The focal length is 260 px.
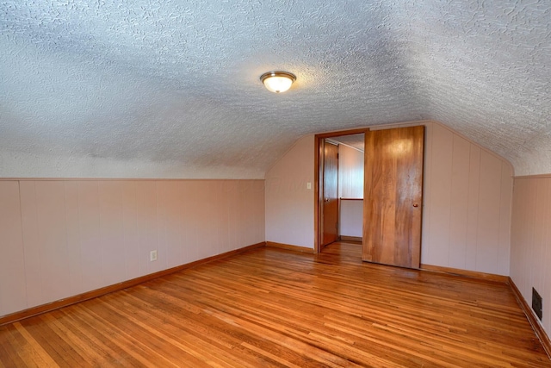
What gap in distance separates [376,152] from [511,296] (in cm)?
217

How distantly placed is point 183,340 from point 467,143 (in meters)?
3.70

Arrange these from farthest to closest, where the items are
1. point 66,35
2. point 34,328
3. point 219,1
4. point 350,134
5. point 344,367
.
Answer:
1. point 350,134
2. point 34,328
3. point 344,367
4. point 66,35
5. point 219,1

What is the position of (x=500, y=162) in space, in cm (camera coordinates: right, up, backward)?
(265, 25, -309)

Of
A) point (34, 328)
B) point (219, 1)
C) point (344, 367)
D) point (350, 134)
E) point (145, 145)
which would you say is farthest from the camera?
point (350, 134)

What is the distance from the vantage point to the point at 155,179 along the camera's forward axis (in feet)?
11.0

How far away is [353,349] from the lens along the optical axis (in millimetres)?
1863

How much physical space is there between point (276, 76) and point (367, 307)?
2207mm

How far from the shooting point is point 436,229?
3.46 meters

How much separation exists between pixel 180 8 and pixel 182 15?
2.0 inches

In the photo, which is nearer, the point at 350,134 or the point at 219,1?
the point at 219,1

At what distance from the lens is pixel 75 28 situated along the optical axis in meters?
1.36

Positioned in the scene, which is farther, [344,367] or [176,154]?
[176,154]

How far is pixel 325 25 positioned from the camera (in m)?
1.37

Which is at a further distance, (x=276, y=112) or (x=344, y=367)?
(x=276, y=112)

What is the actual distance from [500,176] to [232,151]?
132 inches

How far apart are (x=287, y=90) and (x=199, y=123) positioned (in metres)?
1.12

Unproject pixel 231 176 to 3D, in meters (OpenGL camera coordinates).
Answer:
(-0.73, 0.13, -4.35)

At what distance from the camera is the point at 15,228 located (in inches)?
89.4

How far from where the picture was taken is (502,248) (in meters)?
3.10

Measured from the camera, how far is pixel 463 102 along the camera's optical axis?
6.80ft

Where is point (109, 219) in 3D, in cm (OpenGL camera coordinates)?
(-183, -39, -290)

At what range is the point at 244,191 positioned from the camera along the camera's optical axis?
4.64 meters
